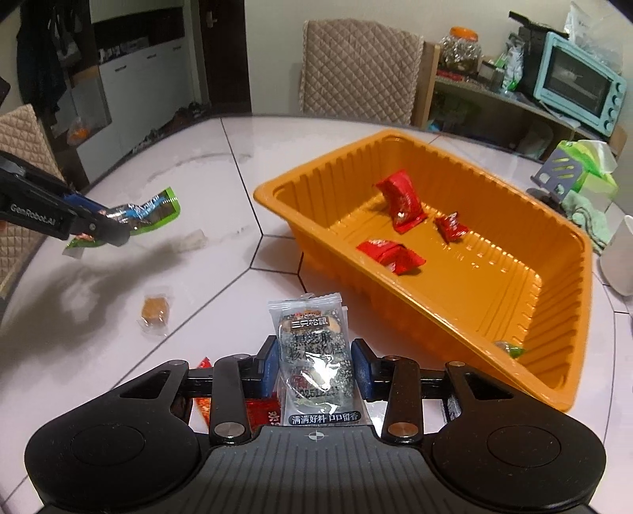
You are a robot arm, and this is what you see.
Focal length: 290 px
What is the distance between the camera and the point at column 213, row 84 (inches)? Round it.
97 in
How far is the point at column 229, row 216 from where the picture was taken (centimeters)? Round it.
31 cm
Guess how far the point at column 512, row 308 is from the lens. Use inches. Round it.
9 in
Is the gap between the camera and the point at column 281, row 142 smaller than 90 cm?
yes
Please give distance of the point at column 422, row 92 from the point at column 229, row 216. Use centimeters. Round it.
88 cm
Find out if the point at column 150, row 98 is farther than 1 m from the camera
yes
